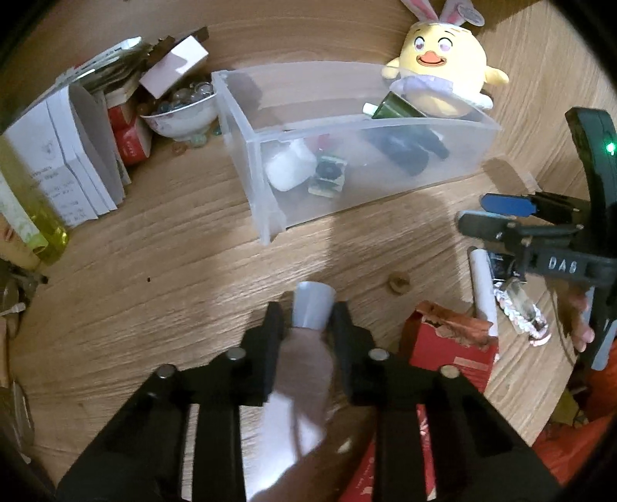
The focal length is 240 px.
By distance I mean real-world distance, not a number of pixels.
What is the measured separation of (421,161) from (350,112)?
0.522 feet

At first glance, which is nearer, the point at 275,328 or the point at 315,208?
the point at 275,328

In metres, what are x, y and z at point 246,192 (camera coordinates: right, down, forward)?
(-0.043, -0.040, 0.158)

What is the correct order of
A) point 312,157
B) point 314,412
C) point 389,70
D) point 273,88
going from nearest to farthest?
point 314,412 < point 312,157 < point 273,88 < point 389,70

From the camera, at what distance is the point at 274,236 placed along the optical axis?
0.521 feet

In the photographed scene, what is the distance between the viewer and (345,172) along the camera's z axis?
138 millimetres

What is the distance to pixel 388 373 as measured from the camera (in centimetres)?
6.6

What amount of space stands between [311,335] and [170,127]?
9.31 inches

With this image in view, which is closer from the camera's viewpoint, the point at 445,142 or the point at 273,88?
the point at 445,142

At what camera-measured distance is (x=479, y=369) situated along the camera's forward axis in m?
0.086

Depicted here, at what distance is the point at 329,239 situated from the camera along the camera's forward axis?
0.160 meters

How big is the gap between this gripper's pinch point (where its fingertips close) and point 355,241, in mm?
60

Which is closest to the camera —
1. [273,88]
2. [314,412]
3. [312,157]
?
[314,412]

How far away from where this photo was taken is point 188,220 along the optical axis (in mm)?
165

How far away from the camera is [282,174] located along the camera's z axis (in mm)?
116

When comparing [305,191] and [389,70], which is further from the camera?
[389,70]

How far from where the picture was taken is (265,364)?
7.6 cm

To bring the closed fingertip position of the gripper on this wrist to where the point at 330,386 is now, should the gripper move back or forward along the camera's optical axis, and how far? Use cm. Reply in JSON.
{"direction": "back", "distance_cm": 2.5}

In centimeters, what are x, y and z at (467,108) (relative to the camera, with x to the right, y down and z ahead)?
(18.4, -16.2, 19.1)

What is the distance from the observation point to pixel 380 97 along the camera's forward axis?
26.5 centimetres

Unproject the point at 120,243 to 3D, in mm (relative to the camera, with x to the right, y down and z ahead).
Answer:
(-155, -5, 150)

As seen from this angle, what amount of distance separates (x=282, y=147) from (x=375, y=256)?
9.3 centimetres

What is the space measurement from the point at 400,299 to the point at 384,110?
0.646ft

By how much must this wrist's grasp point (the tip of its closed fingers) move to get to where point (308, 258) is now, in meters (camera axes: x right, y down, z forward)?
(0.001, -0.029, 0.021)

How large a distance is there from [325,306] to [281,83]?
225mm

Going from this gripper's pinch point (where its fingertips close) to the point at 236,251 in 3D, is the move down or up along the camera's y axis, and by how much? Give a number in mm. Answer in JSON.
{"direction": "up", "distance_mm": 33}

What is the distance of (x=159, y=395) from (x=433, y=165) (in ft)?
0.747
